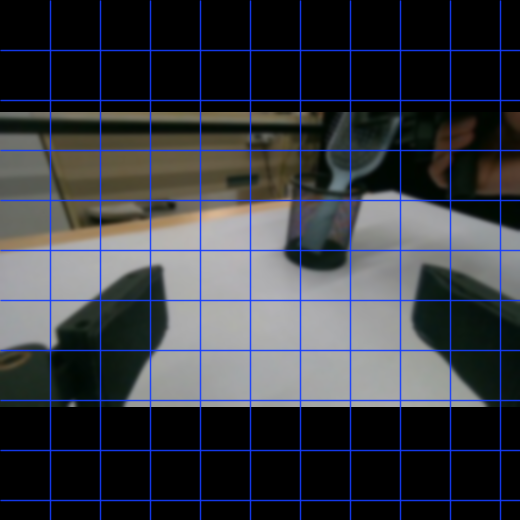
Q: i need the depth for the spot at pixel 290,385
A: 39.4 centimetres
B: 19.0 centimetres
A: B: 19.0 centimetres
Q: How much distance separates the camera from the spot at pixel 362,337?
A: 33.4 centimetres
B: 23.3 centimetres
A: B: 23.3 centimetres
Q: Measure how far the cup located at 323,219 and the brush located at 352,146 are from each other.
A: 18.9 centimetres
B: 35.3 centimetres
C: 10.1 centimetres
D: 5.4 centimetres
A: C: 10.1 centimetres
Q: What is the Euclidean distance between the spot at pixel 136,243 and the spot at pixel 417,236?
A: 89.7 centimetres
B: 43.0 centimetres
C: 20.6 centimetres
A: B: 43.0 centimetres
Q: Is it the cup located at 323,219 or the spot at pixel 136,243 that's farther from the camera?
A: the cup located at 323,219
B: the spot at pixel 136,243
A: B: the spot at pixel 136,243
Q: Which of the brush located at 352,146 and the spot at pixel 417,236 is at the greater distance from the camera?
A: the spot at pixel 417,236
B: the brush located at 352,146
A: A: the spot at pixel 417,236
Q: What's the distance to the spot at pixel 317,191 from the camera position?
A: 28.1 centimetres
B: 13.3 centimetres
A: A: 28.1 centimetres
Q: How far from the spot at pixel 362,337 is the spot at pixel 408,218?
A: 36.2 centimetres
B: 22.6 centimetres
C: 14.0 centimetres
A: A: 36.2 centimetres
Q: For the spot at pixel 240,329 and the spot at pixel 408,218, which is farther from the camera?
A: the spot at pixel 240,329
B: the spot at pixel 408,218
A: B: the spot at pixel 408,218
